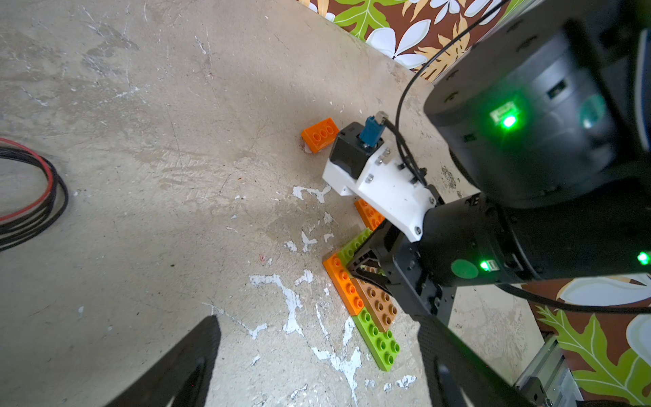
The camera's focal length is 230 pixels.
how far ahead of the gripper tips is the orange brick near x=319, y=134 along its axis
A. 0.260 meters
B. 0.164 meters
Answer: A. 0.260 meters
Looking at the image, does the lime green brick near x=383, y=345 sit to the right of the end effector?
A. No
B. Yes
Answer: B. Yes
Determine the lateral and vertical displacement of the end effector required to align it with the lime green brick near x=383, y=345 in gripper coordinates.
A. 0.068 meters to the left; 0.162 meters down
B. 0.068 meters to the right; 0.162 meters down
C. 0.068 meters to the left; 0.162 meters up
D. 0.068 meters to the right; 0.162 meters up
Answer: B. 0.068 meters to the right; 0.162 meters down
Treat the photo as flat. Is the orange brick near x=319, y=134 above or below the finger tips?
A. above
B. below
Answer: A. above
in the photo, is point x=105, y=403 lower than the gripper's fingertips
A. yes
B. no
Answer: A. yes
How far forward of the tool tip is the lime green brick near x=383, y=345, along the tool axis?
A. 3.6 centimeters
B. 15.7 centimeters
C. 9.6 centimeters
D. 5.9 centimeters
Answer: C. 9.6 centimeters
